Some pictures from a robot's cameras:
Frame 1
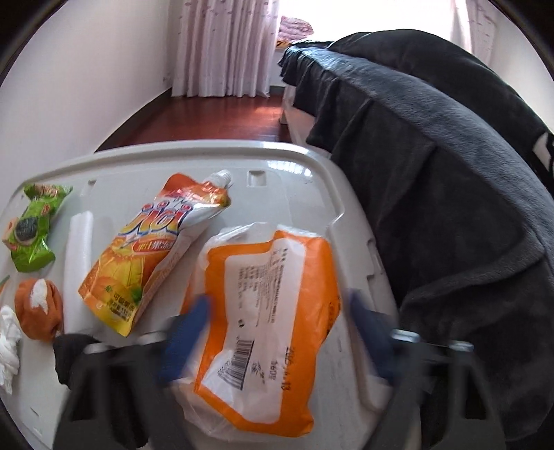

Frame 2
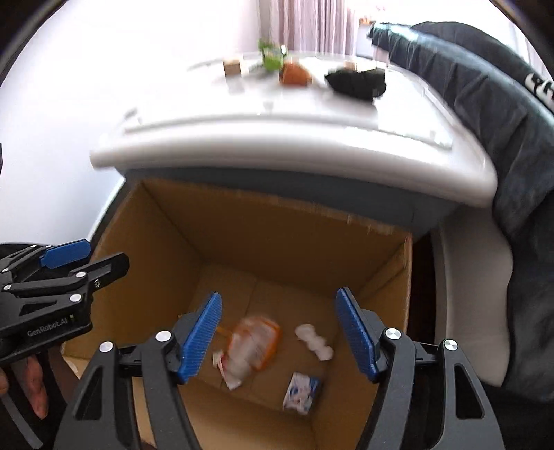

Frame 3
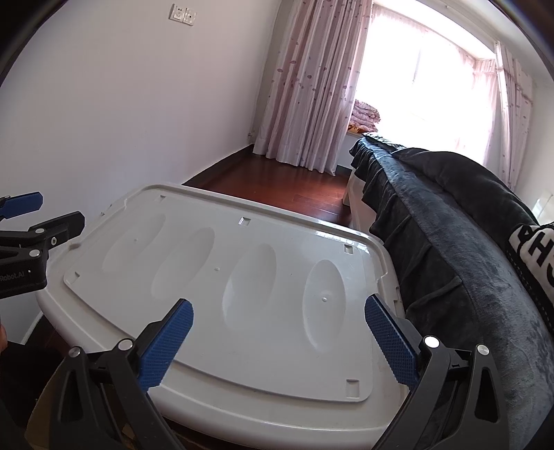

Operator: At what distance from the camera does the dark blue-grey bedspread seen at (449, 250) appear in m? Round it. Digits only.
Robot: 0.27
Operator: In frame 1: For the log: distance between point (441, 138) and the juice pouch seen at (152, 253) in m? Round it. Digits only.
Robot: 0.21
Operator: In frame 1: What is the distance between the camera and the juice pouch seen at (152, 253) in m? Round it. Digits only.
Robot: 0.11
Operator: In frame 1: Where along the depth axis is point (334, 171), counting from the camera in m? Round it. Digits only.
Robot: 0.24
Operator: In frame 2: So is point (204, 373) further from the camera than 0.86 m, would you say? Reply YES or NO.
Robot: NO
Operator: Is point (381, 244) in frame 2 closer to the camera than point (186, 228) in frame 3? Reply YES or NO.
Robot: YES
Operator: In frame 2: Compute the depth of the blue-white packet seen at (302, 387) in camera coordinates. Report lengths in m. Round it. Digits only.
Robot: 0.33
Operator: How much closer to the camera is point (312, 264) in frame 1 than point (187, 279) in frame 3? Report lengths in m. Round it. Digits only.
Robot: 0.19
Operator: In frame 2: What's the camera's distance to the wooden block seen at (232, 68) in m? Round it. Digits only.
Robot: 0.31
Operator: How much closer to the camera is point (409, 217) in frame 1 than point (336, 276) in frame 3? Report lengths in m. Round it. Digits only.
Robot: 0.21
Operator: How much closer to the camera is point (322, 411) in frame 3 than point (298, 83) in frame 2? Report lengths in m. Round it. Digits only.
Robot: 0.08
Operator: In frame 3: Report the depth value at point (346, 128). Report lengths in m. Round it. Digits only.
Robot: 1.65
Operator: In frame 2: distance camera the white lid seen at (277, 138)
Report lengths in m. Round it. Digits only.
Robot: 0.19
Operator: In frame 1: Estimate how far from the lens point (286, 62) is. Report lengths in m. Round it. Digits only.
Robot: 0.67
